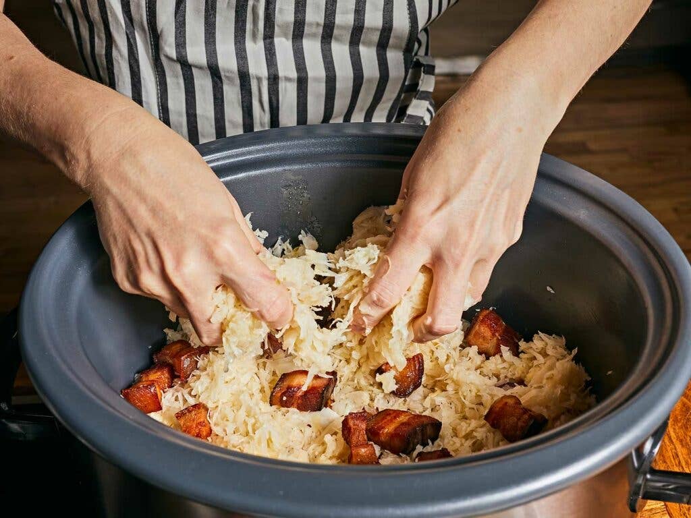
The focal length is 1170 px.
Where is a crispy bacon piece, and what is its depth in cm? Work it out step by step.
Pixel: (401, 430)
Edges: (367, 429), (440, 430)
Span in the image = √((440 - 367)² + (430 - 429)²) = 73 px
True span ≈ 3.8 cm
Distance = focal length × true span / span in the image = 1170 × 3.8 / 73 = 60.9 cm
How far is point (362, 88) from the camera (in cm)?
79.8
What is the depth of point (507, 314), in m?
0.698
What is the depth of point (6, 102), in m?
0.626
